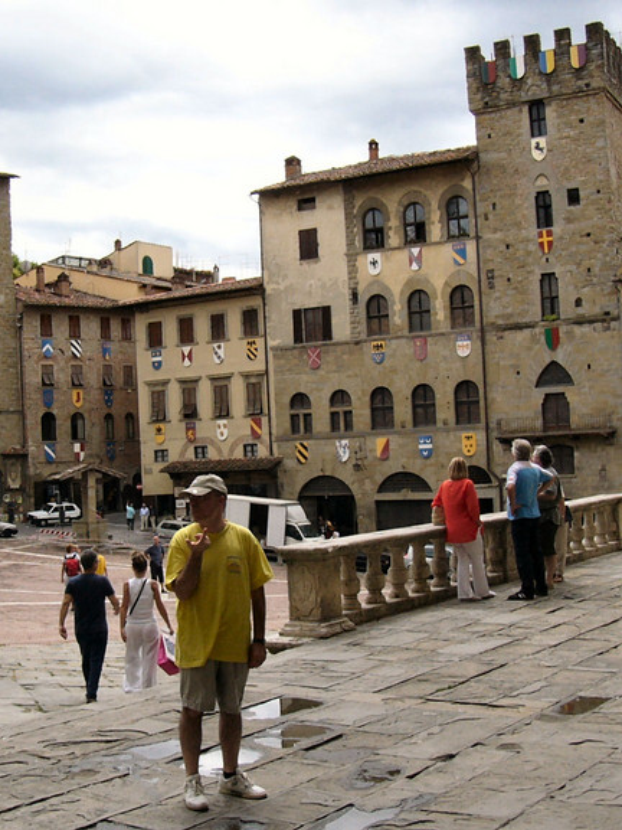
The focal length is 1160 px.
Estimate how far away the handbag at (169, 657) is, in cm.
1390.0
